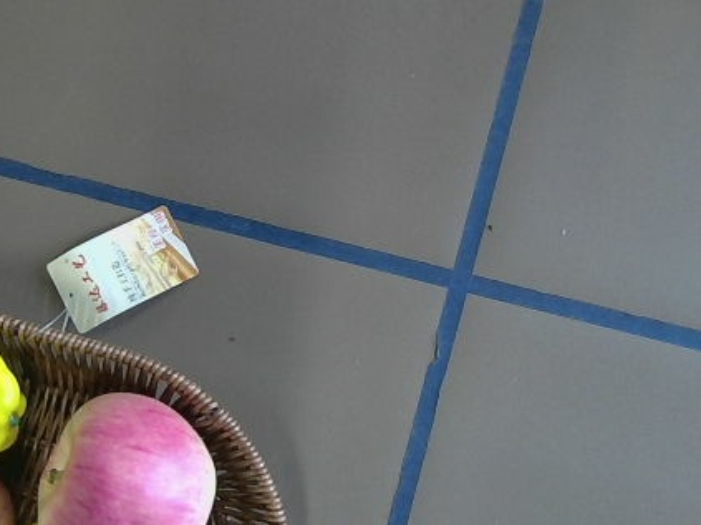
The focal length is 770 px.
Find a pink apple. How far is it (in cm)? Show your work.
Location: (126, 481)
Opposite edges: (48, 459), (206, 522)
Apparent span = sqrt((206 - 48)**2 + (522 - 459)**2) = 170 px
True span ~ 7.8 cm
Depth = focal length * true span / apparent span = 770 * 7.8 / 170 = 35.3 cm
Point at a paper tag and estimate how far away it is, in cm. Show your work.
Location: (131, 264)
Opposite edges: (61, 298), (181, 238)
Apparent span = sqrt((181 - 61)**2 + (298 - 238)**2) = 134 px
True span ~ 7.2 cm
Depth = focal length * true span / apparent span = 770 * 7.2 / 134 = 41.4 cm
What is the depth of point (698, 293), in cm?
39.8
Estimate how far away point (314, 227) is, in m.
0.411
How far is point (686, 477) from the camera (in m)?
0.398
